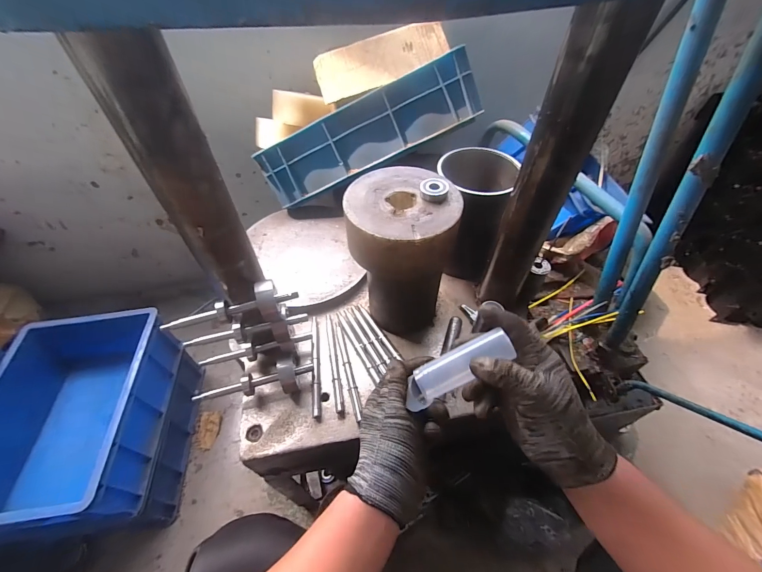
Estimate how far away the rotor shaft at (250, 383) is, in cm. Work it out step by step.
Opposite edges: (191, 398), (313, 367)
Actual span ≈ 17.6 cm
Apparent span = √((313 - 191)² + (398 - 367)²) = 126 px
Focal length ≈ 340 px
Distance = focal length × actual span / apparent span = 340 × 17.6 / 126 = 47.5 cm
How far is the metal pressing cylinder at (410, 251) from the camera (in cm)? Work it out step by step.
Opposite edges: (403, 166), (403, 336)
Actual span ≈ 24.8 cm
Apparent span = 336 - 166 = 170 px
Distance = focal length × actual span / apparent span = 340 × 24.8 / 170 = 49.6 cm
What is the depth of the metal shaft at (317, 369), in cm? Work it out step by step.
Opposite edges: (315, 317), (317, 421)
Actual span ≈ 15.8 cm
Apparent span = √((317 - 315)² + (421 - 317)²) = 104 px
Distance = focal length × actual span / apparent span = 340 × 15.8 / 104 = 51.7 cm
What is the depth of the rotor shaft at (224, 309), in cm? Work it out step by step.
Opposite edges: (160, 328), (276, 289)
Actual span ≈ 15.0 cm
Apparent span = √((276 - 160)² + (328 - 289)²) = 122 px
Distance = focal length × actual span / apparent span = 340 × 15.0 / 122 = 41.8 cm
